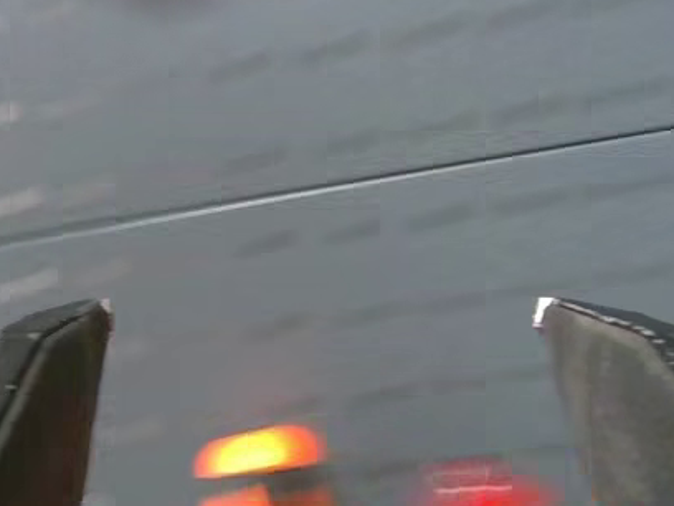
- So how far away from us is the spot at pixel x=585, y=389 in this picture? Use a full sentence.
- Along the camera's viewing axis, the spot at pixel x=585, y=389 is 9.7 cm out.
- i need the depth for the spot at pixel x=575, y=283
Use a full sentence.
- The spot at pixel x=575, y=283 is at a depth of 21.4 cm.
- Taking depth into account, what's the distance between the spot at pixel x=575, y=283 and the spot at pixel x=308, y=161? Use a full sentence.
- The distance separating the spot at pixel x=575, y=283 and the spot at pixel x=308, y=161 is roughly 9.3 cm.
